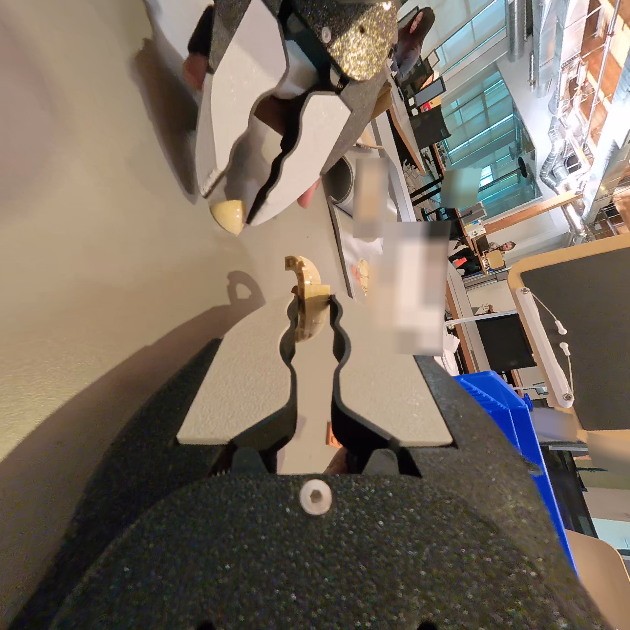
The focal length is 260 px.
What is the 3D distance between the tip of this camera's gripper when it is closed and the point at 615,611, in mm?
2113

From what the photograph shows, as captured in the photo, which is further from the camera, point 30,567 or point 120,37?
point 120,37

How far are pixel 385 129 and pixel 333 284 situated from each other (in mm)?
694

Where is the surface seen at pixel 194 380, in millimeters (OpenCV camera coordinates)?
(-36, 19, 78)

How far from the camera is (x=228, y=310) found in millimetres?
159

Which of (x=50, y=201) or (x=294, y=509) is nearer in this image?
(x=294, y=509)

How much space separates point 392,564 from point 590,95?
7.28 metres

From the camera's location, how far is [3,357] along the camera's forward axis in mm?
85

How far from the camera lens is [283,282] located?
20.8 cm

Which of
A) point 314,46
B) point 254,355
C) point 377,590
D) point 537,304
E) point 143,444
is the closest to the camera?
point 377,590

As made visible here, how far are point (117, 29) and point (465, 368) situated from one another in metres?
1.96

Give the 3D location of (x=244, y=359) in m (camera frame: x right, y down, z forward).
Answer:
(-0.023, 0.014, 0.086)

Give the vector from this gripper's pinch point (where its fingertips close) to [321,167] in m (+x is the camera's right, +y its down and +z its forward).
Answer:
(0.004, -0.085, 0.025)

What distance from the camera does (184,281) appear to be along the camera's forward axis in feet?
0.47

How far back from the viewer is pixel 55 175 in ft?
0.36

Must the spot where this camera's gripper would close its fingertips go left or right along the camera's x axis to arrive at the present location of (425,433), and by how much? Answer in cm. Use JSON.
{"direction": "right", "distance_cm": 2.8}

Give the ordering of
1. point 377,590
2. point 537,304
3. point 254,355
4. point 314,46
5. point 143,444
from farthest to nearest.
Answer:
1. point 537,304
2. point 314,46
3. point 254,355
4. point 143,444
5. point 377,590

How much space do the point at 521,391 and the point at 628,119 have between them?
3332 millimetres

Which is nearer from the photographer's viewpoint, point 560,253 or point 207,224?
point 207,224

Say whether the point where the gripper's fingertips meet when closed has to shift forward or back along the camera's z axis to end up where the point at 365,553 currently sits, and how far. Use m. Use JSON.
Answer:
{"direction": "back", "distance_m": 0.101}

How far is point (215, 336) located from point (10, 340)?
0.247 ft

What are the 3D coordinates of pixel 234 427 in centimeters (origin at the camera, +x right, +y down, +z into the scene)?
(-2.0, 2.8, 6.6)

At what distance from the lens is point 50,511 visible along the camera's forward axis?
0.276 ft

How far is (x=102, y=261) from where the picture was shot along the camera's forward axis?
115 mm

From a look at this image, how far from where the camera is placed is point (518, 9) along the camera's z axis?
15.618 feet

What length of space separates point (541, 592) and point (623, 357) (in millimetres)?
593

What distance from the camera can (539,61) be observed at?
4695 millimetres
